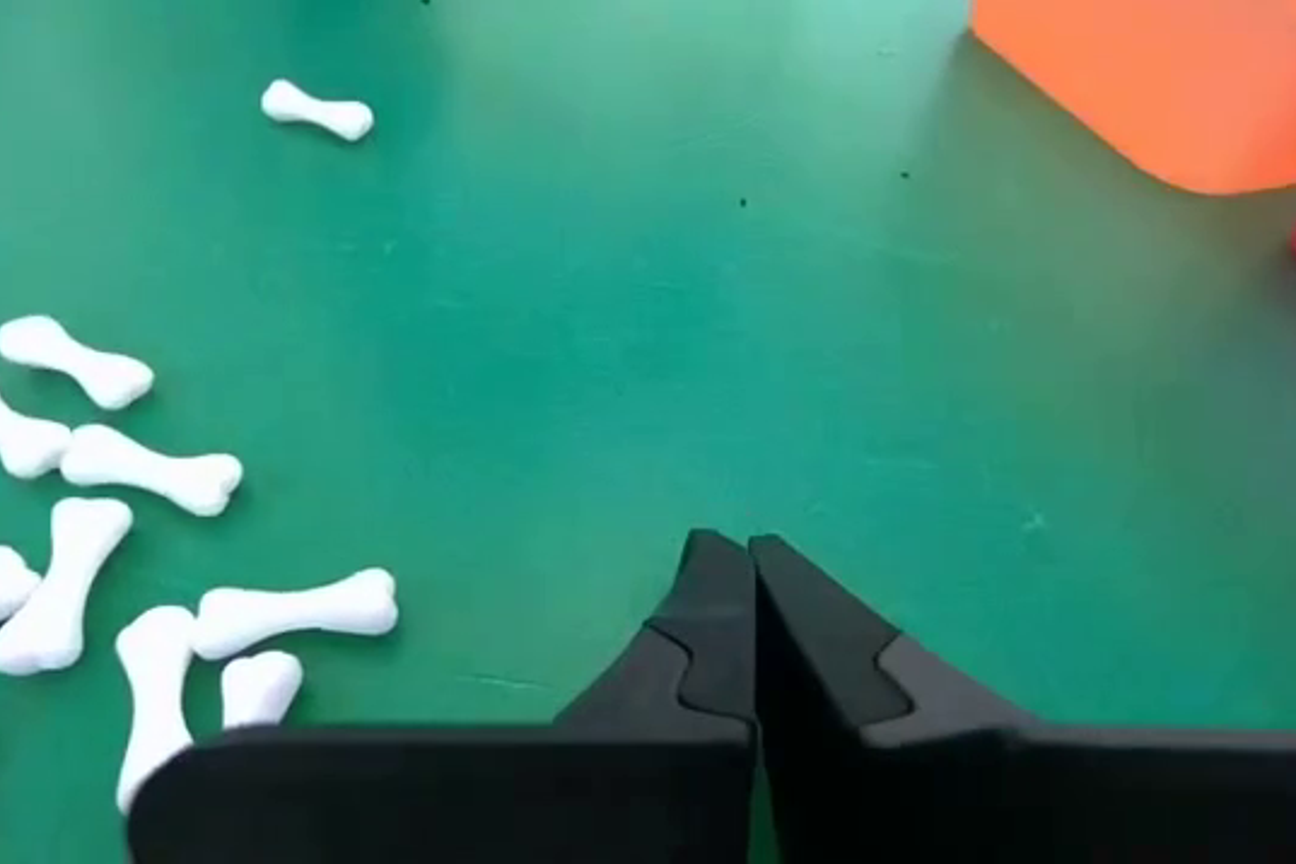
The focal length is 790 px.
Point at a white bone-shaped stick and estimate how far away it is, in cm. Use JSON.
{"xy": [348, 606], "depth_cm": 9.3}
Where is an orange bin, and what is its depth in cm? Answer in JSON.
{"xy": [1224, 83], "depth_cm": 17.9}
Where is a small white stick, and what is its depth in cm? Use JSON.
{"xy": [155, 635], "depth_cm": 9.4}
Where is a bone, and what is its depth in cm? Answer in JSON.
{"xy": [37, 643], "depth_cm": 9.1}
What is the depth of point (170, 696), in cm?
9.2
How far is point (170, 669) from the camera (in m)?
0.093
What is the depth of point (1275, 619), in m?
0.104
